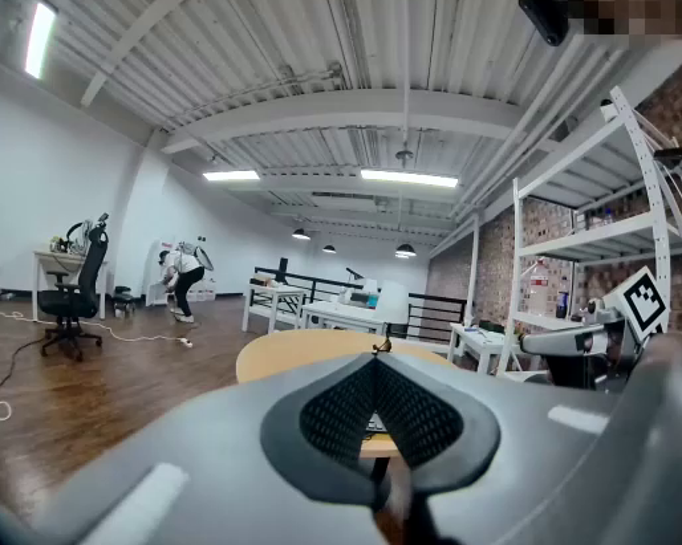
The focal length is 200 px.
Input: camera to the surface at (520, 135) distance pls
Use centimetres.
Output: 119.2 cm
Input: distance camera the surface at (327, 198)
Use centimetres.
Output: 411.5 cm
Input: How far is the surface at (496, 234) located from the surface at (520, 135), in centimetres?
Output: 160.4 cm
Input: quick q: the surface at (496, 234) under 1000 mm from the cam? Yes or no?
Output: no
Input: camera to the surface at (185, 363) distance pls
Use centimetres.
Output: 166.4 cm
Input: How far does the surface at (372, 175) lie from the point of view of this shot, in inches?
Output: 89.7 in
